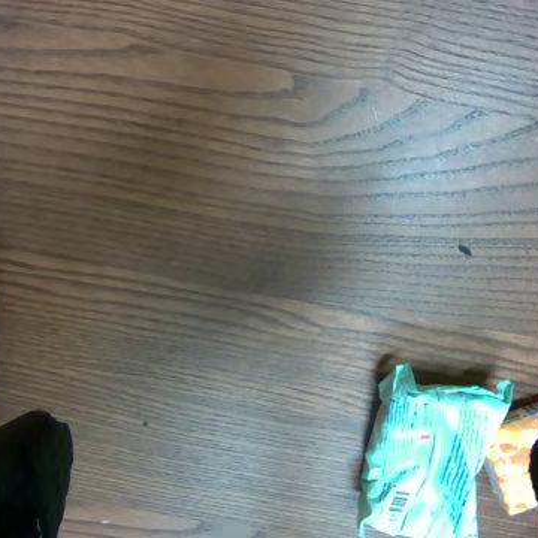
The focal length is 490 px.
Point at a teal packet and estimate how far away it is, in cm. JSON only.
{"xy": [438, 420], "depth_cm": 26.8}
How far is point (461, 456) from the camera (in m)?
0.275
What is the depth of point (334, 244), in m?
0.274
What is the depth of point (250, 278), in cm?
27.9
